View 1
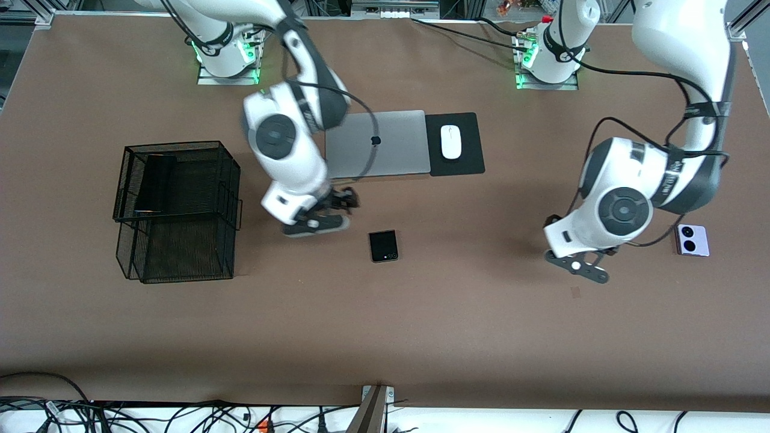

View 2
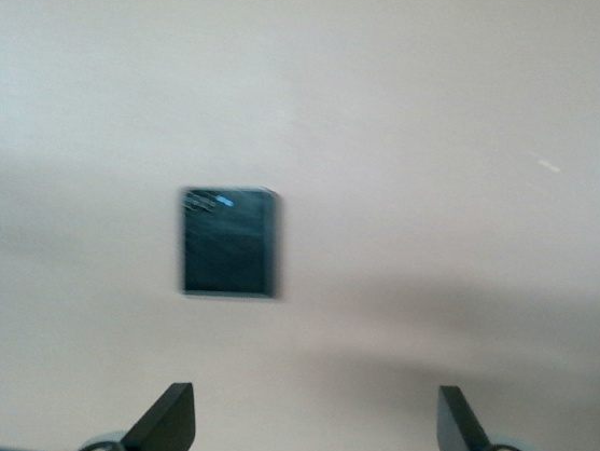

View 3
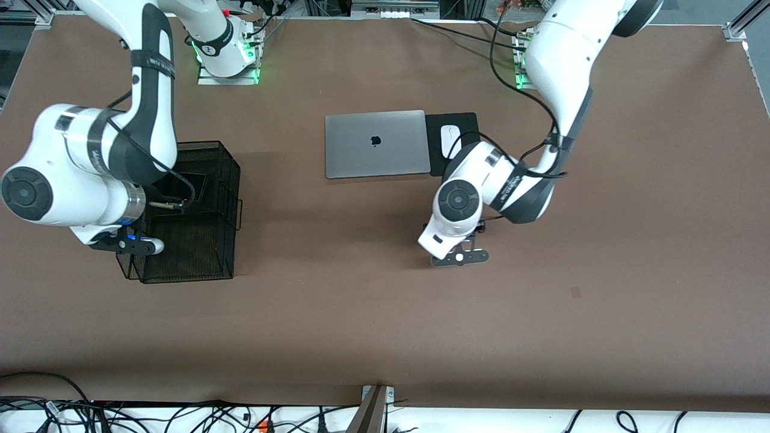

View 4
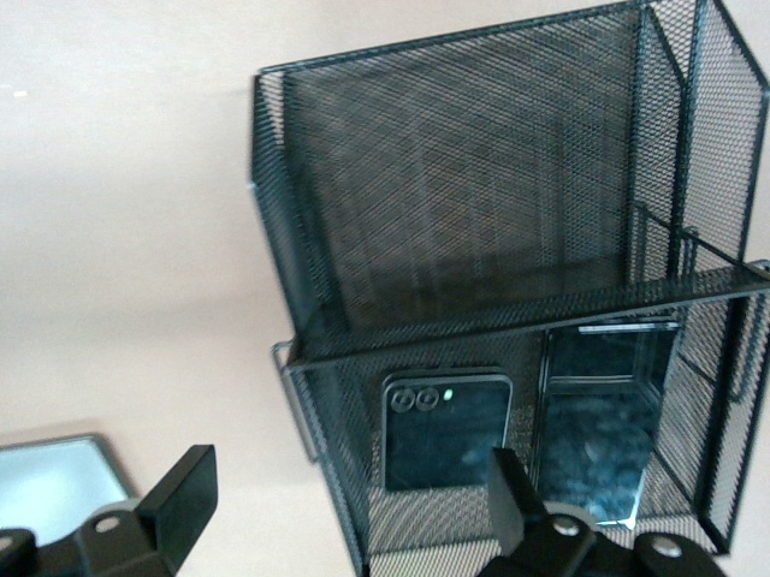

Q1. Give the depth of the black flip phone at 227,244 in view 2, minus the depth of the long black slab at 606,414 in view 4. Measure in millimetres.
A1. 59

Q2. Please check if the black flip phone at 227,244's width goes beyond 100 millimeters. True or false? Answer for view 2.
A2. false

